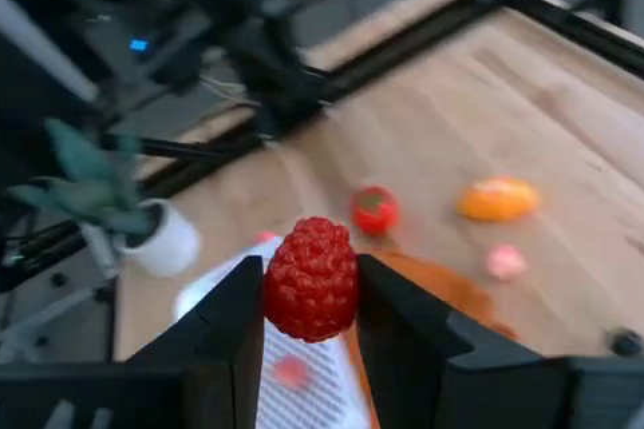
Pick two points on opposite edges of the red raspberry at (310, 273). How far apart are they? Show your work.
Real span ~ 2.8 cm
Edge pixels: (310, 218), (310, 341)
Apparent span = 341 - 218 = 123 px
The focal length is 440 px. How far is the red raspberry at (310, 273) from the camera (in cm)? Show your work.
Distance = focal length * real span / apparent span = 440 * 2.8 / 123 = 10.0 cm
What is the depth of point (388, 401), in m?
0.08
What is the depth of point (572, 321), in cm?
36.9
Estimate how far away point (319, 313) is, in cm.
9.3
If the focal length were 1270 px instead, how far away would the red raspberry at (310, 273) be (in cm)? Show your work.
Distance = focal length * real span / apparent span = 1270 * 2.8 / 123 = 28.9 cm
